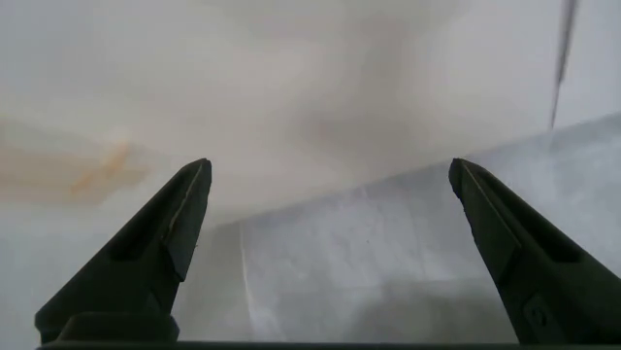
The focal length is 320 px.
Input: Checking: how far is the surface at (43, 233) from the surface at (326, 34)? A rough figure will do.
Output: 0.50 m
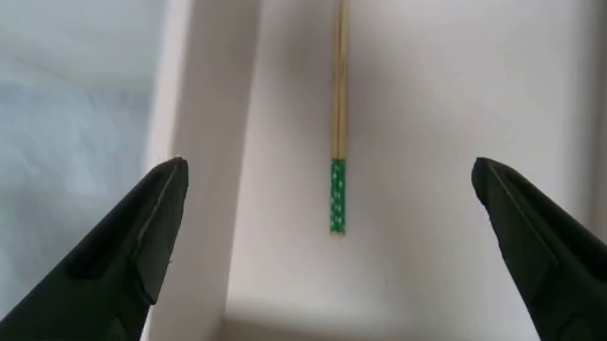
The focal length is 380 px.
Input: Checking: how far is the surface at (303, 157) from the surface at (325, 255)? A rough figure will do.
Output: 0.10 m
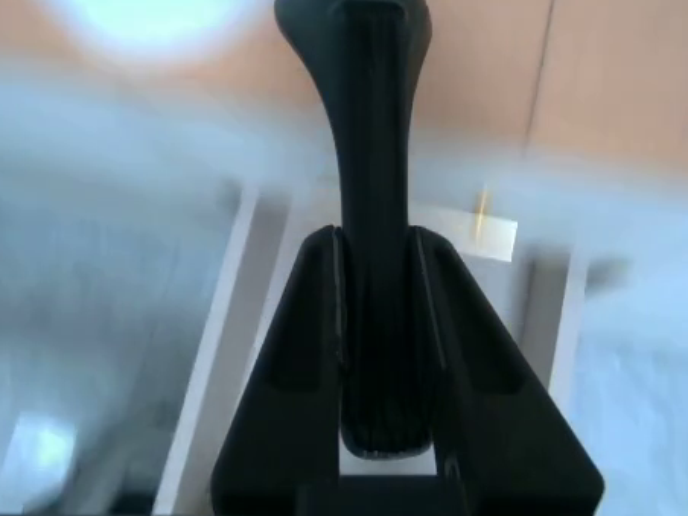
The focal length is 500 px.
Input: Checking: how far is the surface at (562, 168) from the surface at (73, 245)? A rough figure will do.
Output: 1.11 m
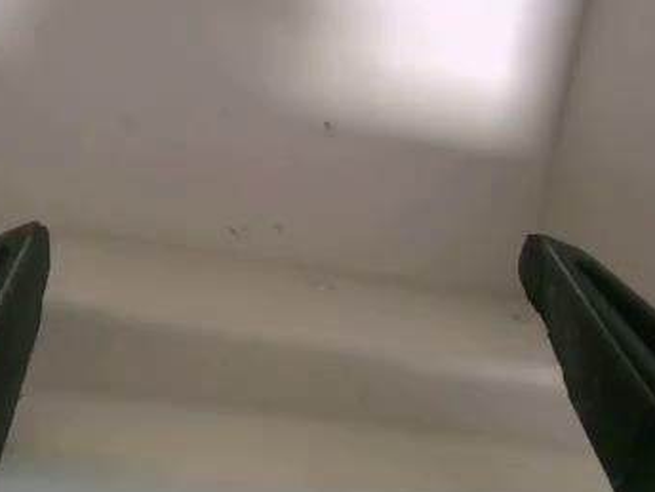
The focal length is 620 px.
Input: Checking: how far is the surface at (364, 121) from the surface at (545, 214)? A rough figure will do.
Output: 0.09 m
